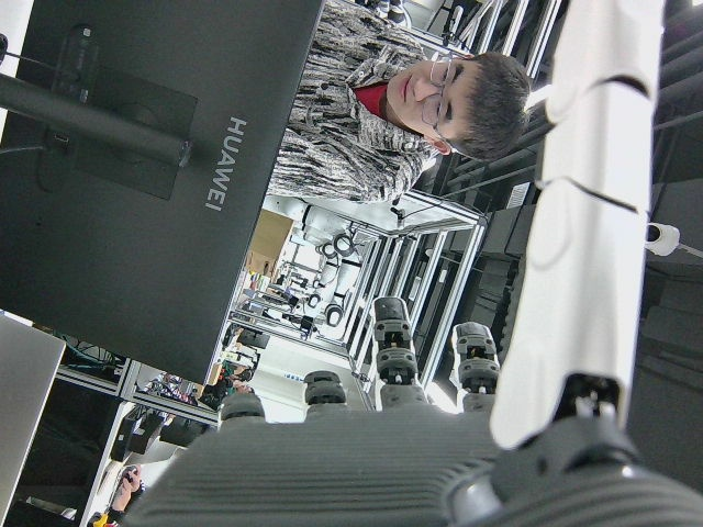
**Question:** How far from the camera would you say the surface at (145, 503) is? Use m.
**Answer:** 0.093 meters

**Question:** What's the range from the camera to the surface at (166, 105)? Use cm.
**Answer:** 56.9 centimeters

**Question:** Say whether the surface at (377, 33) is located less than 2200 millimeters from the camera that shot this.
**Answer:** yes

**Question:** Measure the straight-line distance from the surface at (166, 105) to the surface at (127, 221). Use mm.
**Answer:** 139 millimeters

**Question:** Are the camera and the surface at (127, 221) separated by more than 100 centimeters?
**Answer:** no

